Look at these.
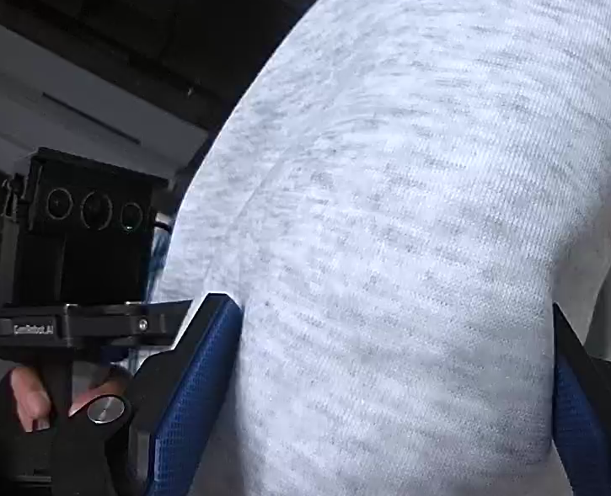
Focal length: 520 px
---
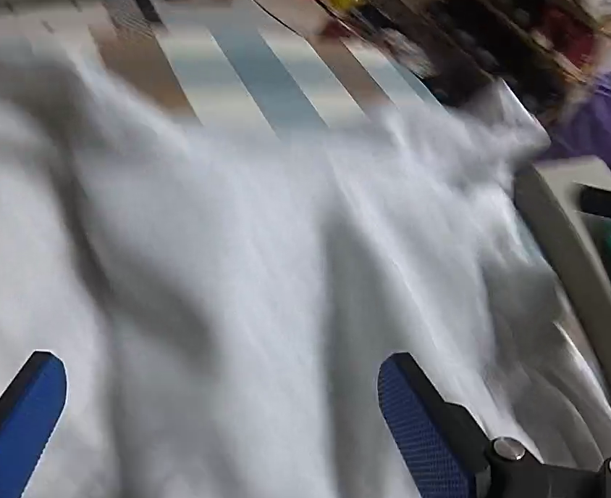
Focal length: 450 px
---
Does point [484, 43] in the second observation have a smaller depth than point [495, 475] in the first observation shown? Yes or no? no
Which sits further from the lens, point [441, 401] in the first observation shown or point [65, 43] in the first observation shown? point [65, 43] in the first observation shown
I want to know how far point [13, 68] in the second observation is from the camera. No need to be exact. roughly 24 centimeters
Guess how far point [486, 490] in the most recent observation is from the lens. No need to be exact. roughly 7 centimeters
